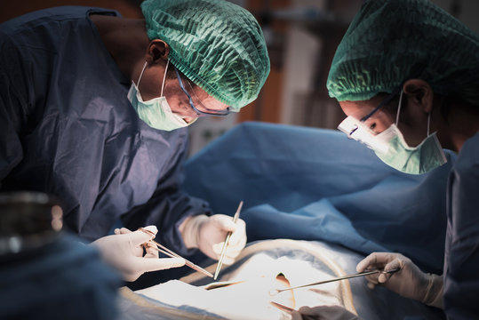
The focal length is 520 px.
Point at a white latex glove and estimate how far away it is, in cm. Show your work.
Position in the image: (132, 253)
Edges: (92, 242), (182, 265)
Size in the image = √((182 − 92)² + (265 − 242)²) = 93 px
Physical size ≈ 13.5 cm
Depth = focal length × physical size / size in the image = 520 × 13.5 / 93 = 75.5 cm
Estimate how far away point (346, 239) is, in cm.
91.9
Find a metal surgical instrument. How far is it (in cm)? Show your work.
Position in the image: (335, 279)
Edges: (269, 292), (398, 268)
Size in the image = √((398 − 269)² + (292 − 268)²) = 131 px
Physical size ≈ 19.8 cm
Depth = focal length × physical size / size in the image = 520 × 19.8 / 131 = 78.6 cm
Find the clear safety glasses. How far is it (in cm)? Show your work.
Position in the image: (363, 130)
Edges: (355, 140), (401, 86)
Size in the image = √((401 − 355)² + (140 − 86)²) = 71 px
Physical size ≈ 10.3 cm
Depth = focal length × physical size / size in the image = 520 × 10.3 / 71 = 75.4 cm
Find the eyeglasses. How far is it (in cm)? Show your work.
Position in the image: (199, 102)
Edges: (173, 66), (222, 116)
Size in the image = √((222 − 173)² + (116 − 66)²) = 70 px
Physical size ≈ 11.4 cm
Depth = focal length × physical size / size in the image = 520 × 11.4 / 70 = 84.7 cm
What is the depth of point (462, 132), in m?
0.713
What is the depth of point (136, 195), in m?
0.947
